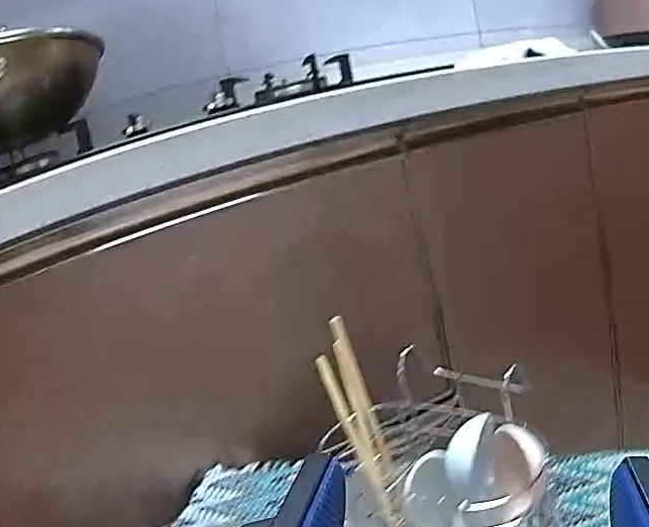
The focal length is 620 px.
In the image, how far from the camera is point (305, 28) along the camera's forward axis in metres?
1.189

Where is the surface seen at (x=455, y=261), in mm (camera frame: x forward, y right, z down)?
(727, 155, -2)

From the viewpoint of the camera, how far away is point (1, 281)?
0.528 metres

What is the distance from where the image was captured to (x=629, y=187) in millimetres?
831

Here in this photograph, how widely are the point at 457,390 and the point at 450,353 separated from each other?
5.1 cm

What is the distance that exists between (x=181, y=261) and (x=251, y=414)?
7.03 inches

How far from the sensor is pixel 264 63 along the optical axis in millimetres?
1172

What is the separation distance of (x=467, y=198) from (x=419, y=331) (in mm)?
167

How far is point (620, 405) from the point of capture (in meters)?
0.896

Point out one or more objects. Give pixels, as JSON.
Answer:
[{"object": "wire rack", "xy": [463, 390]}]

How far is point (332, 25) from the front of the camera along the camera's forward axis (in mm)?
1210

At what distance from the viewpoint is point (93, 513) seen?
1.935ft

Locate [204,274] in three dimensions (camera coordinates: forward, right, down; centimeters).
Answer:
(61.0, -12.0, 0.9)

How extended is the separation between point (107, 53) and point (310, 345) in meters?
0.728

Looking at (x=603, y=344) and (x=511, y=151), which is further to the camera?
(x=603, y=344)

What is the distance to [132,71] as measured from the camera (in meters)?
1.079

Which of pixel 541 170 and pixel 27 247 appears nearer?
pixel 27 247

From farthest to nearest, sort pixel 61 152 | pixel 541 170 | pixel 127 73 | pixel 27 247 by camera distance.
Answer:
pixel 127 73
pixel 61 152
pixel 541 170
pixel 27 247
